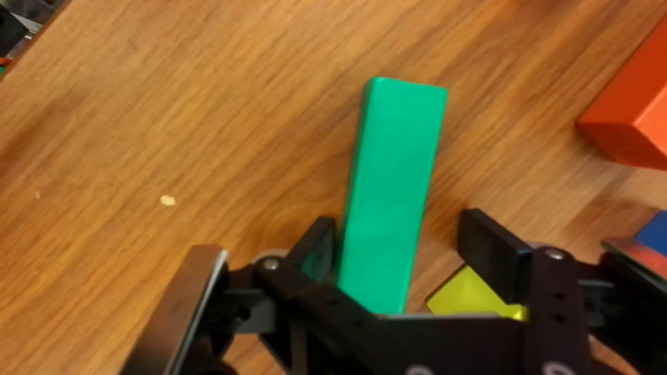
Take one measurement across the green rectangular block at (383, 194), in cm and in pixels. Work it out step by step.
Real size ≈ 3.3 cm
Edge pixels: (347, 188), (425, 203)
Size in pixels = sqrt((425 - 347)^2 + (203 - 188)^2) = 79 px
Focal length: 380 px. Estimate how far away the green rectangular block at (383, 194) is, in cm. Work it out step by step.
Distance = focal length * real size / size in pixels = 380 * 3.3 / 79 = 15.9 cm
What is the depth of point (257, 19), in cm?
15.7
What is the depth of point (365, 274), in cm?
16.2
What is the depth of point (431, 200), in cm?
18.0
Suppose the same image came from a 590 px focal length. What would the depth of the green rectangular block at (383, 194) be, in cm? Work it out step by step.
Distance = focal length * real size / size in pixels = 590 * 3.3 / 79 = 24.6 cm
